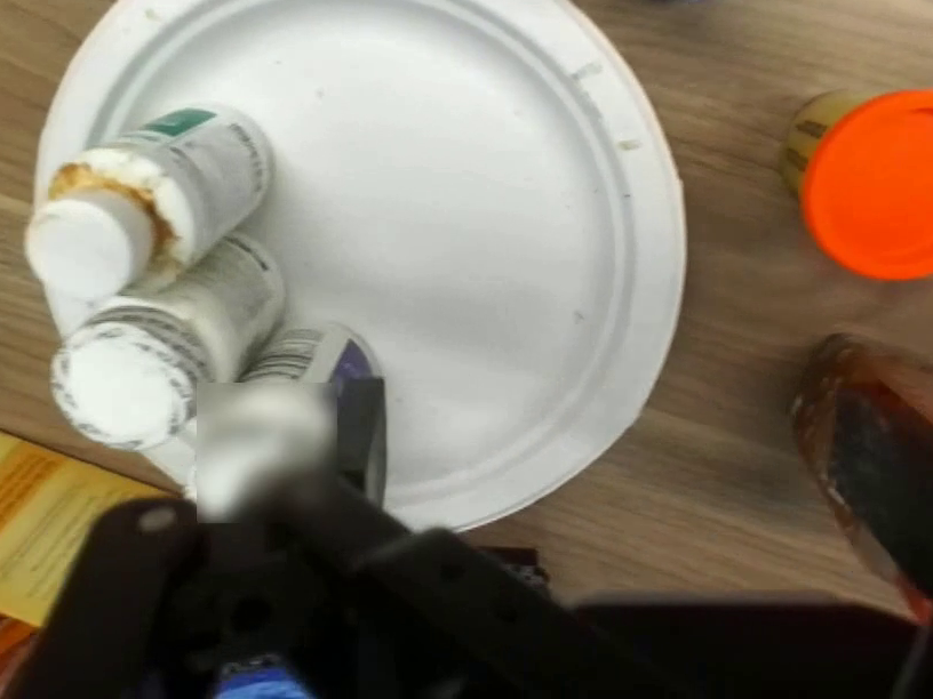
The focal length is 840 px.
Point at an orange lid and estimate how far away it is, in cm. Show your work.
Location: (907, 184)
Opposite edges: (897, 91), (902, 279)
Size in pixels = sqrt((902 - 897)^2 + (279 - 91)^2) = 188 px
Physical size: about 4.9 cm
Distance = focal length * physical size / size in pixels = 840 * 4.9 / 188 = 21.9 cm
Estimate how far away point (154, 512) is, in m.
0.106
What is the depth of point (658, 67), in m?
0.268
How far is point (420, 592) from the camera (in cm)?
8.8
